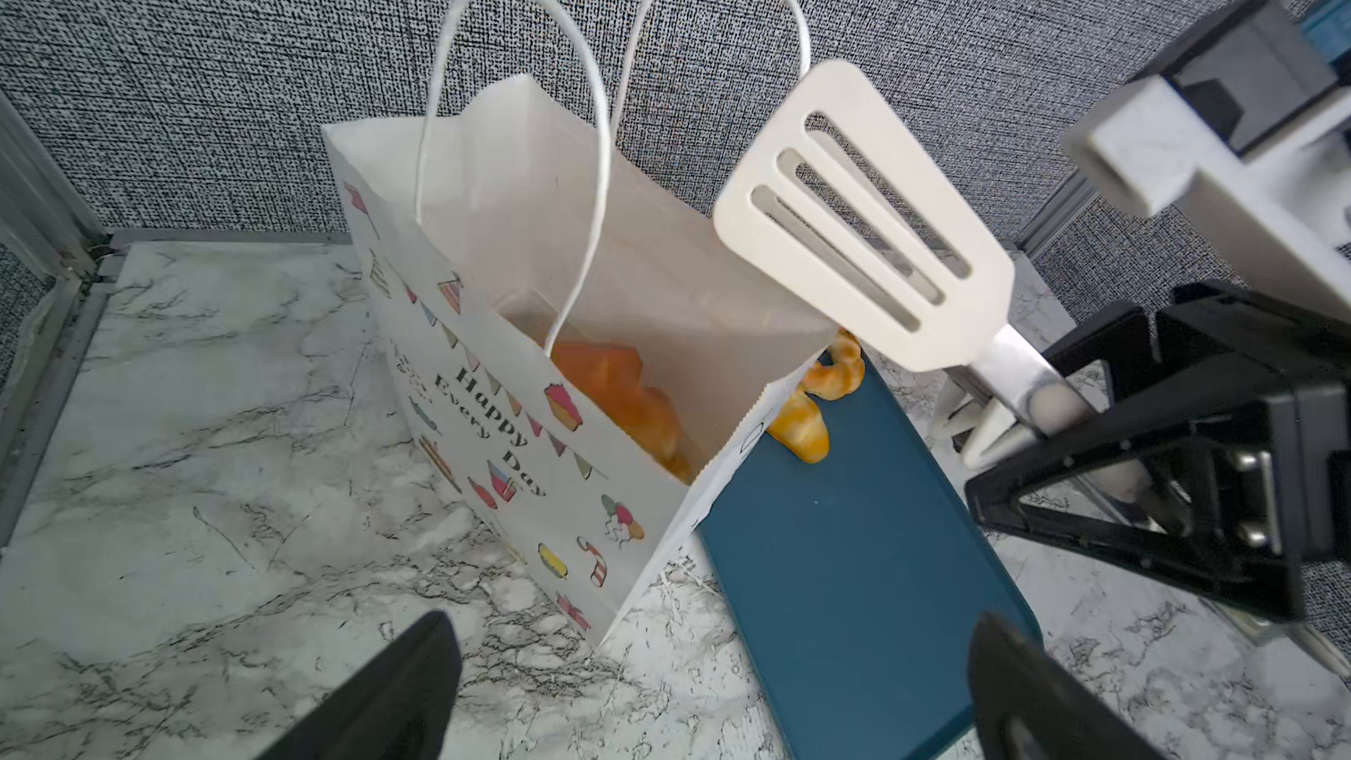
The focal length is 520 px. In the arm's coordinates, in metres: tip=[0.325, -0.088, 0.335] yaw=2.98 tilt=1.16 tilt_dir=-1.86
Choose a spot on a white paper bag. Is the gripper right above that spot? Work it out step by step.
White paper bag: at (505, 431)
Where the gripper would land: (566, 751)
Gap right in the picture ≈ -0.060 m
Gap up in the picture ≈ 0.111 m
Picture right, in the arm's axes = (cos(yaw), sin(yaw)) = (cos(2.98), sin(2.98)) = (-0.987, 0.161)
Picture up, in the arm's axes = (-sin(yaw), cos(yaw)) = (-0.161, -0.987)
Move = gap right * picture right + gap up * picture up = -0.060 * (-0.987, 0.161) + 0.111 * (-0.161, -0.987) = (0.041, -0.119) m
Goal = tip + move = (0.325, -0.088) + (0.041, -0.119) = (0.366, -0.207) m
Length of the move = sqrt(0.041^2 + (-0.119)^2) = 0.126 m
Lined up (within 0.02 m)? 0.126 >= 0.02, so no
